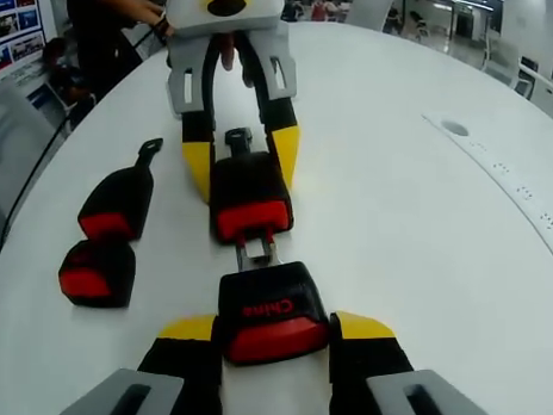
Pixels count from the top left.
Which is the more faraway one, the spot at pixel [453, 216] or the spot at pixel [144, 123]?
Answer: the spot at pixel [144, 123]
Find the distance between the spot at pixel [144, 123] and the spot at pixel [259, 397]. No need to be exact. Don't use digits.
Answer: three hundred seventy-four millimetres
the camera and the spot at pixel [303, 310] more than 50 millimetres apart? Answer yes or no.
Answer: yes
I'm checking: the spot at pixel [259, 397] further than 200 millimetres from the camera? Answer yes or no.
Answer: no
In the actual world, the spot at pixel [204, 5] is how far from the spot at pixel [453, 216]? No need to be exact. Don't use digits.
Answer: two hundred thirty millimetres
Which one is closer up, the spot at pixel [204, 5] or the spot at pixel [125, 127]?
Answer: the spot at pixel [204, 5]
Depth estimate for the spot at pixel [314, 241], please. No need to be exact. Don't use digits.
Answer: one hundred sixty-four millimetres
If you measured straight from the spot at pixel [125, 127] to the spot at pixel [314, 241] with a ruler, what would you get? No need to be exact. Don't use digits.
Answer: three hundred forty-nine millimetres
